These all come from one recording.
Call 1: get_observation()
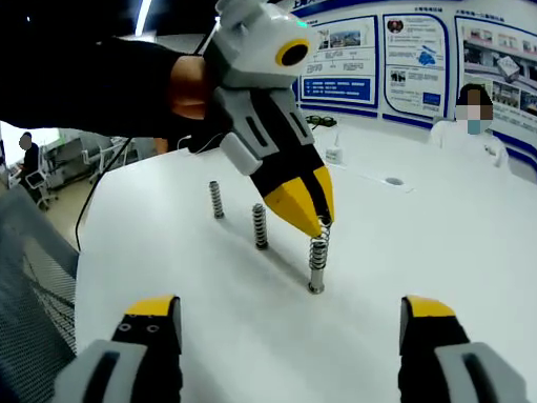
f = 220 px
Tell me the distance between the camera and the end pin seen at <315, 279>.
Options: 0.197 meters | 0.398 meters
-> 0.197 meters
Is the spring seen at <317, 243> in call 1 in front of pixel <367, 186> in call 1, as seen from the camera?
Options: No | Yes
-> Yes
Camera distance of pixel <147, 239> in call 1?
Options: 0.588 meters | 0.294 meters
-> 0.294 meters
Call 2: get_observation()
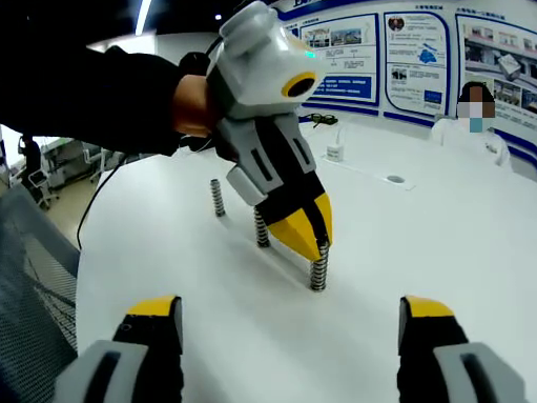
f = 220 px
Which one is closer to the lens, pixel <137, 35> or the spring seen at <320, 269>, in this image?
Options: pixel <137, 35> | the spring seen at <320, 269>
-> the spring seen at <320, 269>
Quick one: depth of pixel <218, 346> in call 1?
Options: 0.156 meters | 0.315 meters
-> 0.156 meters
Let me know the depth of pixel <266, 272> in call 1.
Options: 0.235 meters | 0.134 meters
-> 0.235 meters
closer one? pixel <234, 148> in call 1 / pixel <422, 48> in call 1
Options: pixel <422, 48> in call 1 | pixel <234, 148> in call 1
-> pixel <234, 148> in call 1
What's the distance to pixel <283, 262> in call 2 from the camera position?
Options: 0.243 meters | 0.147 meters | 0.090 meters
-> 0.243 meters
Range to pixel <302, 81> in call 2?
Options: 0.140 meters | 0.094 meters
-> 0.140 meters
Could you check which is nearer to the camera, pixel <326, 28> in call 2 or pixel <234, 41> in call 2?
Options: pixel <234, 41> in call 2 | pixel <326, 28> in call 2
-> pixel <234, 41> in call 2
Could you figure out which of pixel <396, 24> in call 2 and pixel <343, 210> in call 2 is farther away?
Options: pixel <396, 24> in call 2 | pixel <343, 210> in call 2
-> pixel <396, 24> in call 2
